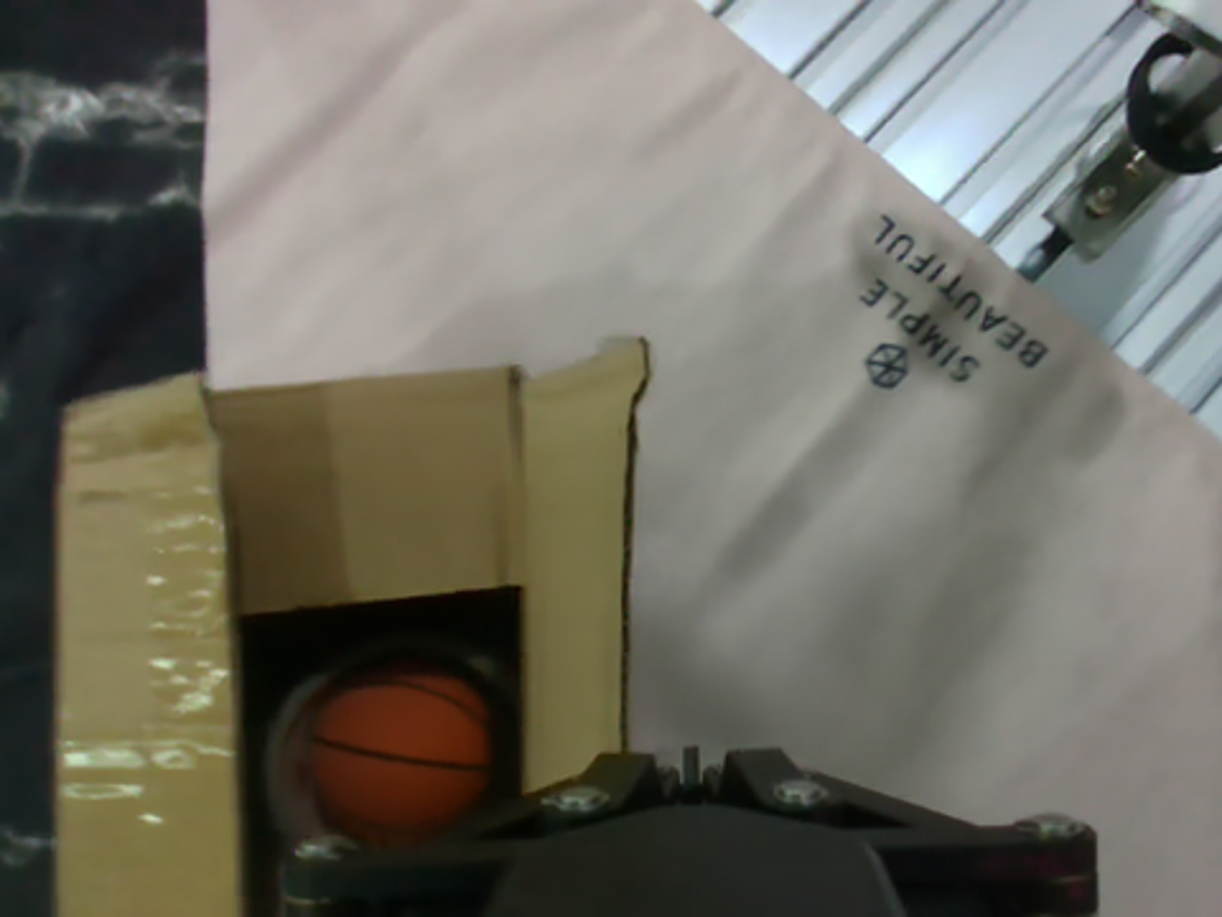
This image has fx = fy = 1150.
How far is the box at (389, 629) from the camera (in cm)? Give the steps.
Physical span ≈ 13.6 cm
Opposite edges: (59, 629), (625, 629)
Span in the image = 625 - 59 = 566 px
Distance from the camera = focal length · physical span / span in the image = 1150 · 13.6 / 566 = 27.6 cm
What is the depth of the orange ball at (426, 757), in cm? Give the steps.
Physical span ≈ 5.4 cm
Opposite edges: (311, 757), (490, 757)
Span in the image = 490 - 311 = 179 px
Distance from the camera = focal length · physical span / span in the image = 1150 · 5.4 / 179 = 34.7 cm
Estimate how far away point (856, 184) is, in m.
0.452
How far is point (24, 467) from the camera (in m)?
0.423
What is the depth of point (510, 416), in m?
0.296
